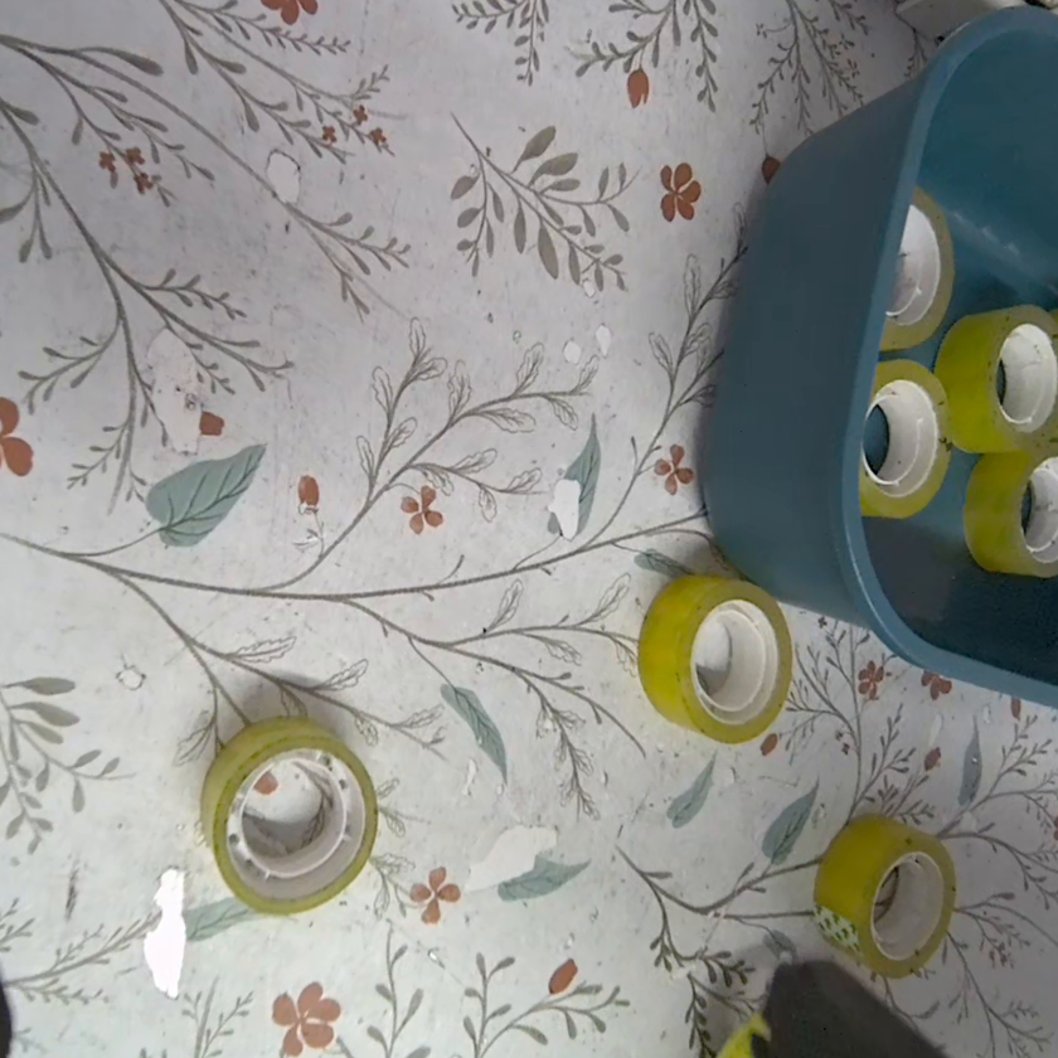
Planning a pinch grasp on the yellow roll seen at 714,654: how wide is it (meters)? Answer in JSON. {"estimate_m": 0.05}
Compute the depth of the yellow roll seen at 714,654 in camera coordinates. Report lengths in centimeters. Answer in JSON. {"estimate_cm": 27}
